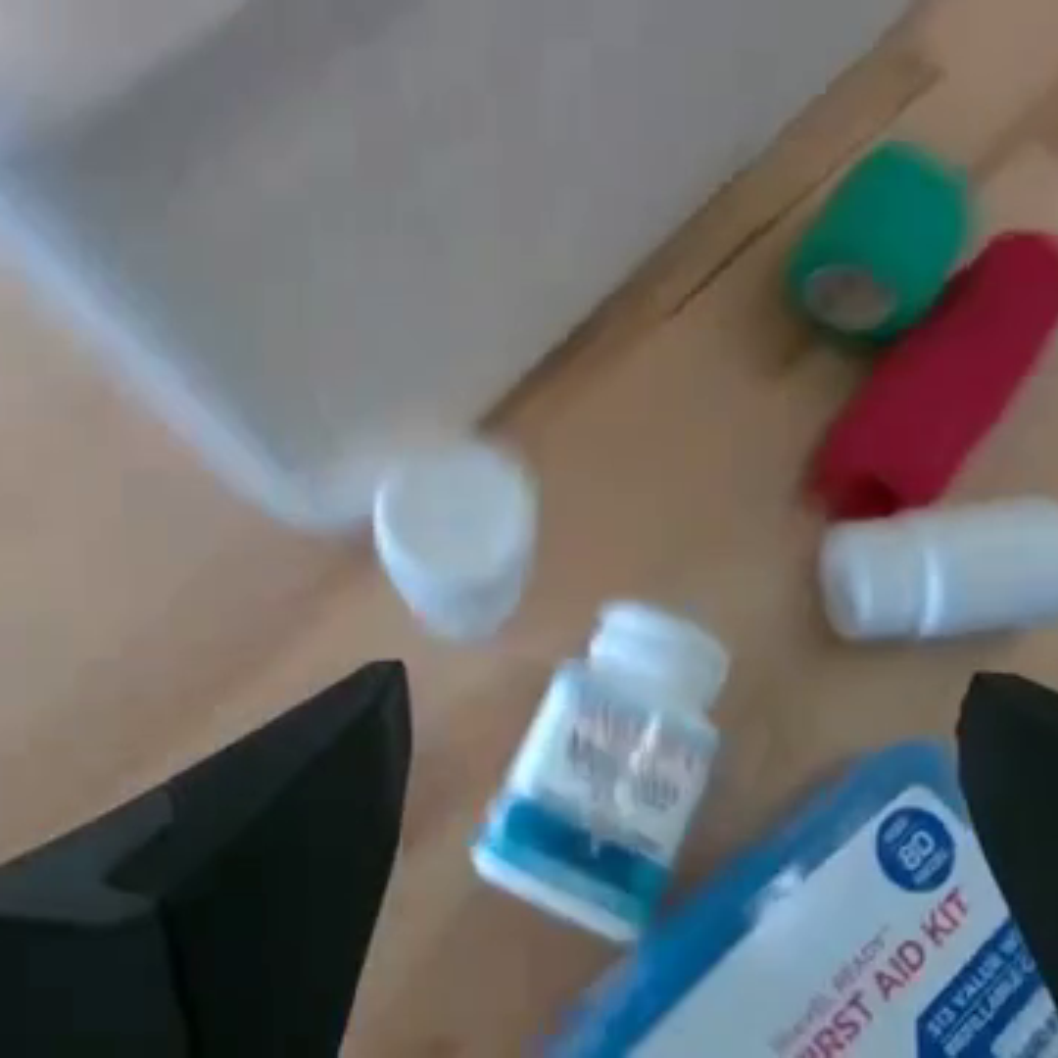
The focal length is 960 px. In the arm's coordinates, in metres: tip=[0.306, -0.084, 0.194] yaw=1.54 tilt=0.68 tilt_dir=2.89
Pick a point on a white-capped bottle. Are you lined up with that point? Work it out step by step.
White-capped bottle: pixel (451, 536)
Spot straight below the gripper: (540, 782)
Offset right in the picture ~ -0.026 m
Offset up in the picture ~ 0.057 m
Picture right, in the arm's axes = (cos(yaw), sin(yaw)) = (cos(1.54), sin(1.54)) = (0.031, 1.000)
Picture up, in the arm's axes = (-sin(yaw), cos(yaw)) = (-1.000, 0.031)
Move = offset right * picture right + offset up * picture up = -0.026 * (0.031, 1.000) + 0.057 * (-1.000, 0.031) = (-0.058, -0.024) m
Target = tip + move = (0.306, -0.084) + (-0.058, -0.024) = (0.248, -0.108) m
Distance to move = sqrt((-0.058)**2 + (-0.024)**2) = 0.063 m
Lined up (within 0.02 m)? 0.063 >= 0.02, so no
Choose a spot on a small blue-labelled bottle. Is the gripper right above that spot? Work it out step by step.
Small blue-labelled bottle: pixel (606, 771)
Spot straight below the gripper: (540, 782)
Offset right in the picture ~ 0.018 m
Offset up in the picture ~ 0.004 m
Picture right, in the arm's axes = (cos(yaw), sin(yaw)) = (cos(1.54), sin(1.54)) = (0.031, 1.000)
Picture up, in the arm's axes = (-sin(yaw), cos(yaw)) = (-1.000, 0.031)
Move = offset right * picture right + offset up * picture up = 0.018 * (0.031, 1.000) + 0.004 * (-1.000, 0.031) = (-0.003, 0.018) m
Target = tip + move = (0.306, -0.084) + (-0.003, 0.018) = (0.303, -0.066) m
Distance to move = sqrt((-0.003)**2 + 0.018**2) = 0.018 m
Lined up (within 0.02 m)? 0.018 < 0.02, so yes
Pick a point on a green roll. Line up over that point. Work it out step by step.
Green roll: pixel (883, 242)
Spot straight below the gripper: (540, 782)
Offset right in the picture ~ 0.105 m
Offset up in the picture ~ 0.166 m
Picture right, in the arm's axes = (cos(yaw), sin(yaw)) = (cos(1.54), sin(1.54)) = (0.031, 1.000)
Picture up, in the arm's axes = (-sin(yaw), cos(yaw)) = (-1.000, 0.031)
Move = offset right * picture right + offset up * picture up = 0.105 * (0.031, 1.000) + 0.166 * (-1.000, 0.031) = (-0.163, 0.110) m
Target = tip + move = (0.306, -0.084) + (-0.163, 0.110) = (0.143, 0.026) m
Distance to move = sqrt((-0.163)**2 + 0.110**2) = 0.197 m
Lined up already (within 0.02 m)? 0.197 >= 0.02, so no
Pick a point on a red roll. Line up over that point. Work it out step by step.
Red roll: pixel (944, 365)
Spot straight below the gripper: (540, 782)
Offset right in the picture ~ 0.128 m
Offset up in the picture ~ 0.131 m
Picture right, in the arm's axes = (cos(yaw), sin(yaw)) = (cos(1.54), sin(1.54)) = (0.031, 1.000)
Picture up, in the arm's axes = (-sin(yaw), cos(yaw)) = (-1.000, 0.031)
Move = offset right * picture right + offset up * picture up = 0.128 * (0.031, 1.000) + 0.131 * (-1.000, 0.031) = (-0.127, 0.132) m
Target = tip + move = (0.306, -0.084) + (-0.127, 0.132) = (0.179, 0.048) m
Distance to move = sqrt((-0.127)**2 + 0.132**2) = 0.183 m
Lined up already (within 0.02 m)? 0.183 >= 0.02, so no
